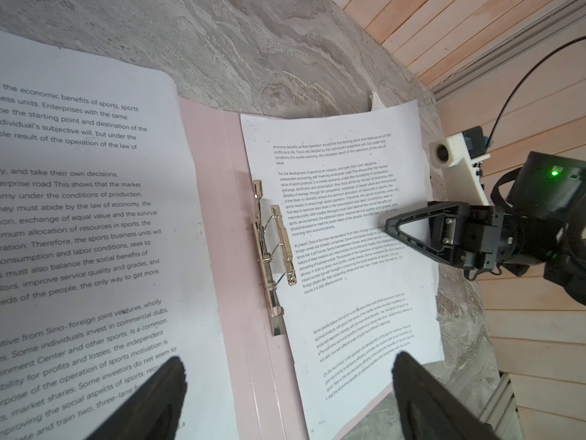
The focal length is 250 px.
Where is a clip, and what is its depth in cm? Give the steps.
Position in the image: (264, 255)
Endpoints: (258, 259), (291, 252)
Size in pixels = sqrt((291 - 258)**2 + (259 - 252)**2) = 34 px
Real size ~ 3.1 cm
Depth = focal length * real size / size in pixels = 250 * 3.1 / 34 = 22.8 cm
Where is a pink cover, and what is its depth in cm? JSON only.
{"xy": [260, 359], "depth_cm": 20.6}
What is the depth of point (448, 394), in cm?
7.1
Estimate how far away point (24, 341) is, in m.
0.128
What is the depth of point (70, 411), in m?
0.134
